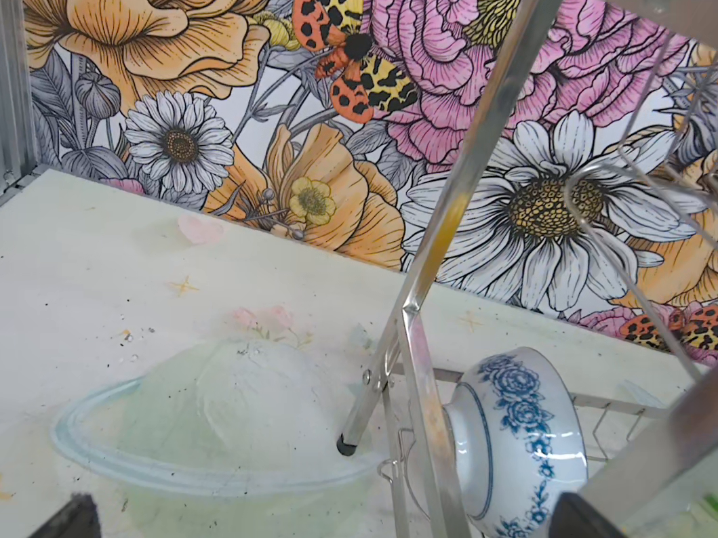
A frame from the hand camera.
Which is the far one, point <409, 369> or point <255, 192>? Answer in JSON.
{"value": "point <255, 192>"}
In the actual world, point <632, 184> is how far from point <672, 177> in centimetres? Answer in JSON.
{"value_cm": 3.9}
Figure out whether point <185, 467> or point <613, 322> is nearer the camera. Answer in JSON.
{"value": "point <185, 467>"}
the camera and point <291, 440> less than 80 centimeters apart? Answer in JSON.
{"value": true}
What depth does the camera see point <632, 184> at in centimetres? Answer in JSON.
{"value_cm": 54.1}
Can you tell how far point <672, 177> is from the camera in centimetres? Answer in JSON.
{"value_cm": 53.5}
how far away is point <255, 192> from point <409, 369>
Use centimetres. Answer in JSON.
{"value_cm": 37.2}
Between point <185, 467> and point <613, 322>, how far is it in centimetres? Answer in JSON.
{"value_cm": 58.4}
